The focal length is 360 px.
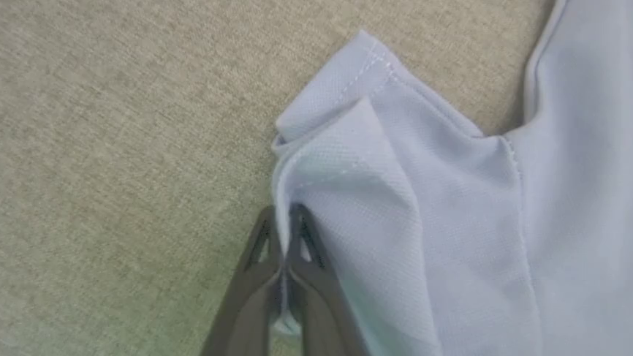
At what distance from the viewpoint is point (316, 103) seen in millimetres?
116

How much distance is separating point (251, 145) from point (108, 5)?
0.064 metres

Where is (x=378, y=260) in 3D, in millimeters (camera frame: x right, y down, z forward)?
(17, 24, 104)

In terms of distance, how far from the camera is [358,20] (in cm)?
13.1

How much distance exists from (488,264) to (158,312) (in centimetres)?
11.1

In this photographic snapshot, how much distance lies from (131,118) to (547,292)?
0.153 meters

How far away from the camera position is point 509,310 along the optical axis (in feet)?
0.414

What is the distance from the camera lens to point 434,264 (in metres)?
0.123

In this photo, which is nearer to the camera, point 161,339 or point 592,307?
point 161,339

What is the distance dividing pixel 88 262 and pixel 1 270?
25 millimetres

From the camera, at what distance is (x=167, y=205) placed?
0.105 meters

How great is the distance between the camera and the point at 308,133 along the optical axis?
0.367 ft

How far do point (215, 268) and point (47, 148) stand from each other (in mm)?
63

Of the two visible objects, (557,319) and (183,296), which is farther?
(557,319)

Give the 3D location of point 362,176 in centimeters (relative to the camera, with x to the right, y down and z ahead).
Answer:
(1.3, 0.0, 10.6)

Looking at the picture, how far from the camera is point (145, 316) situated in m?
0.101

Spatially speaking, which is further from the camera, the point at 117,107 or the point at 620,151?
the point at 620,151

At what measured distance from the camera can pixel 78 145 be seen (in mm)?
100

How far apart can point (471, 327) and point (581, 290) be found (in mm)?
49

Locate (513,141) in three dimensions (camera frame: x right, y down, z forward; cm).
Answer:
(6.9, -1.3, 13.5)

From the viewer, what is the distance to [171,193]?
0.105 meters
